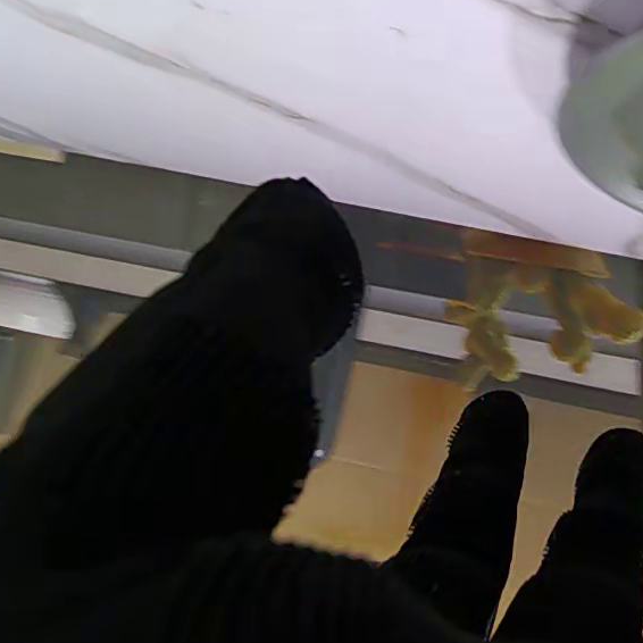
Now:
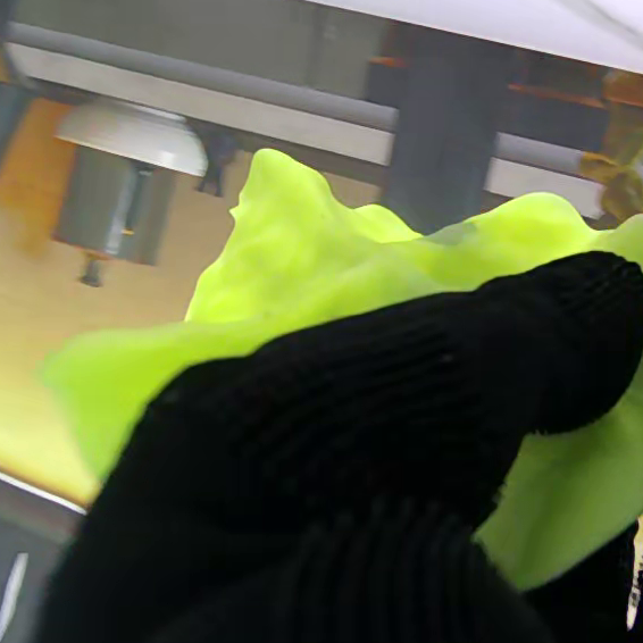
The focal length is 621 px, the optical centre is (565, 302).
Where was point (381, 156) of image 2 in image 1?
hidden
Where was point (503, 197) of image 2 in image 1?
[373, 343]
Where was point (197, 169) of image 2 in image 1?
[62, 332]
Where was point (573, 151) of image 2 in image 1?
[438, 299]
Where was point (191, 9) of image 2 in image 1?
[66, 180]
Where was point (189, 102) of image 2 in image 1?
[58, 267]
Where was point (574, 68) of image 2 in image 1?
[433, 227]
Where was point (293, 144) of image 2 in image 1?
hidden
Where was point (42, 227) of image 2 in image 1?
out of view
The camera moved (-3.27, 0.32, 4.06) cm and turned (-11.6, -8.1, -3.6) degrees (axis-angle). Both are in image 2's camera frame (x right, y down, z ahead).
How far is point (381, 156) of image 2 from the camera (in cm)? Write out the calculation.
Same point in image 1: hidden, so can't triangulate
Depth ~ 47.9 cm
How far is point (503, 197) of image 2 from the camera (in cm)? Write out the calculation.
Same point in image 1: (373, 343)
Lens distortion: small
Corrected for the turn = (373, 343) rotated by (11.6, 8.1, 3.6) degrees = (467, 208)
Shift in x = 467 - 503 = -36 px
Pixels from centre = 467 - 565 = -98 px
Depth = (focal length * move right - pixels from centre * move ahead) / shift = (621 * (-3.27) - (-98) * 4.06) / (-36) = (-2030.67 - (-397.88)) / (-36) = -1632.79 / (-36) = 45.4 cm
